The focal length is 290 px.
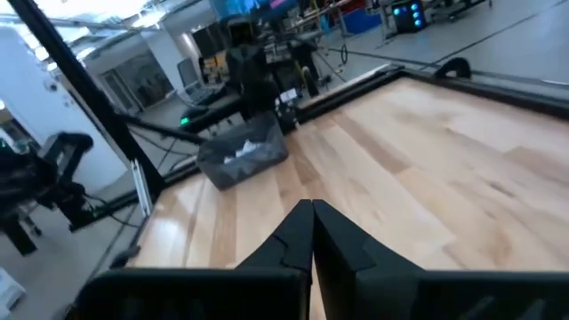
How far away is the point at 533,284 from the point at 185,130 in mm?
1176

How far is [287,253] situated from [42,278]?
11.534 feet

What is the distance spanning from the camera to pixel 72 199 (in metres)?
0.778

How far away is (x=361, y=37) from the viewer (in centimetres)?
583.4

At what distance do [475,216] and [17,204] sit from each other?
82.3 centimetres

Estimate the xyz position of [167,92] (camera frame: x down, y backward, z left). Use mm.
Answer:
(-1242, -5230, 2128)

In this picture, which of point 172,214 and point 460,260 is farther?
point 172,214

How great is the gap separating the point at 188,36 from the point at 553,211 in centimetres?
568.8

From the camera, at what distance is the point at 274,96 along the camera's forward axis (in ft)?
2.482

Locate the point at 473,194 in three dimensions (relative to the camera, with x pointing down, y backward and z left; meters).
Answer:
(0.039, -0.344, -0.225)

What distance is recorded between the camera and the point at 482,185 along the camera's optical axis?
1.150 feet

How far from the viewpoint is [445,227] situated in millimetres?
322

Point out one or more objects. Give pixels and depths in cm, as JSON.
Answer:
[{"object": "grey bin", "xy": [244, 158], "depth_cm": 62.6}]

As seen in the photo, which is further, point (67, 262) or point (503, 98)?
point (67, 262)

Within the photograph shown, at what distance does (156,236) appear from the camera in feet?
1.946

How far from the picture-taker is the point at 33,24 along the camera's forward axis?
602 mm

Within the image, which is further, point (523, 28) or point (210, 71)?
point (523, 28)

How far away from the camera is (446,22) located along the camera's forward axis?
423.9 centimetres
